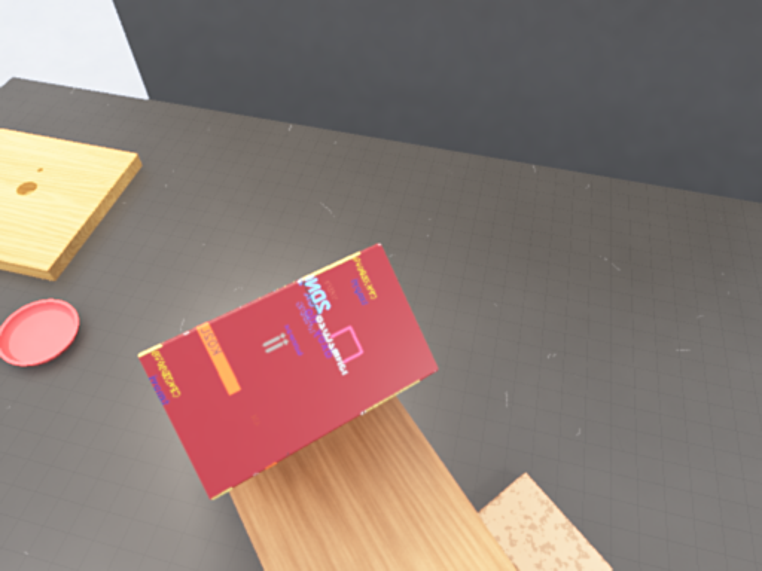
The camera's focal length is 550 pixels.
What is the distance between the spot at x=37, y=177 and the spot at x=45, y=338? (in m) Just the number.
0.157
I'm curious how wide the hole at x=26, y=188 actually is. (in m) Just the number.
0.016
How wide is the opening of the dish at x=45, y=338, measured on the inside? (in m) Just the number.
0.048
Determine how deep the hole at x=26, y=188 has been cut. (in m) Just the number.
0.009
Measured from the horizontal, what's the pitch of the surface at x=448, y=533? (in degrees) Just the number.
0
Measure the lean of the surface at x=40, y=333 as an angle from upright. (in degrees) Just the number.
90
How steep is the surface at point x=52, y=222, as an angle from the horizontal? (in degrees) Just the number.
0
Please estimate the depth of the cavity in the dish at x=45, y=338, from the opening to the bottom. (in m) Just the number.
0.006
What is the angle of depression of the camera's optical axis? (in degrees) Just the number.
53
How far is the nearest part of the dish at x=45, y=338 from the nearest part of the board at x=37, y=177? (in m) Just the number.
0.023
